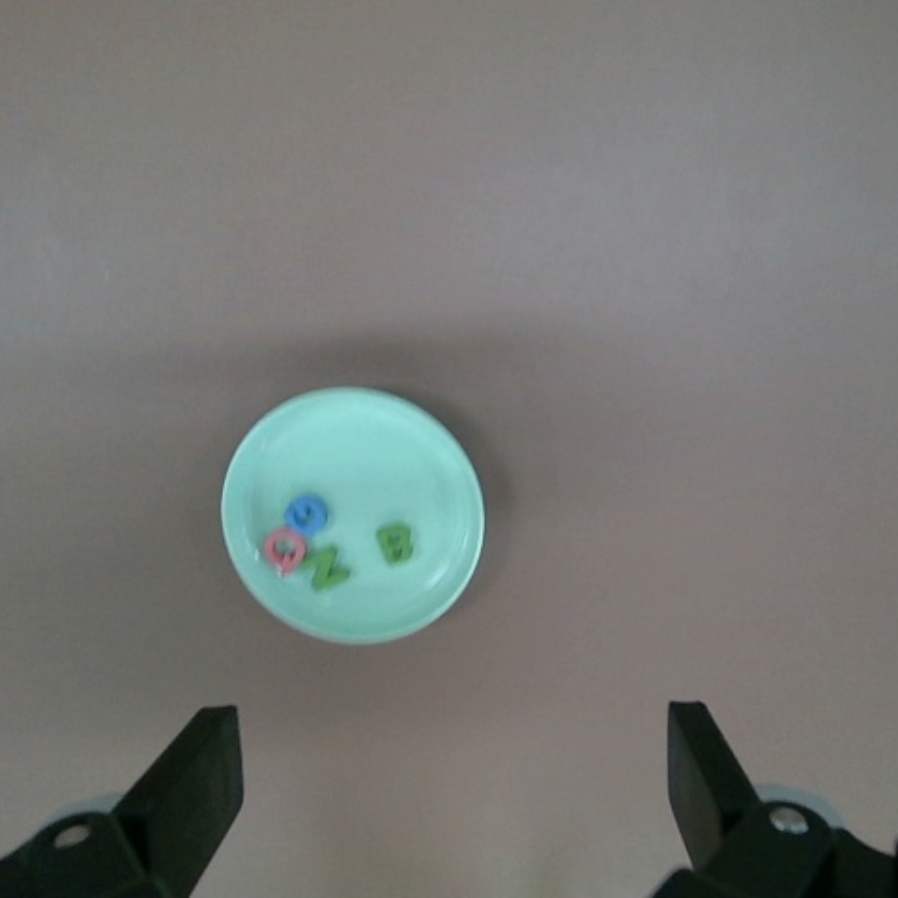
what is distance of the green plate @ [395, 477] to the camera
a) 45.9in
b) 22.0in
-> b)
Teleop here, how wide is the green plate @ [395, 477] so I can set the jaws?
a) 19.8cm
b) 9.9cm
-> a)
